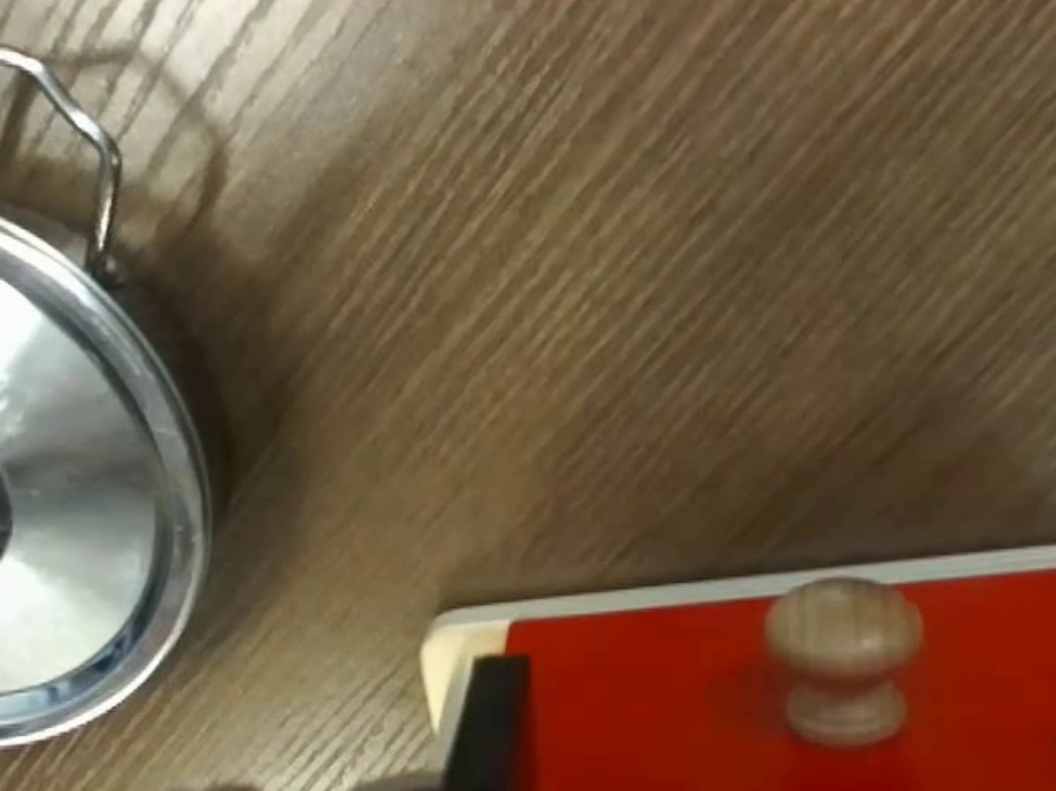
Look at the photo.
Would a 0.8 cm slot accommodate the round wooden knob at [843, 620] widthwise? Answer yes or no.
no
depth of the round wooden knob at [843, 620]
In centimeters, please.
Along the camera's viewing axis, the round wooden knob at [843, 620] is 18.0 cm out.
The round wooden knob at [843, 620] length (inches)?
Taking its longest dimension, the round wooden knob at [843, 620] measures about 1.0 in.
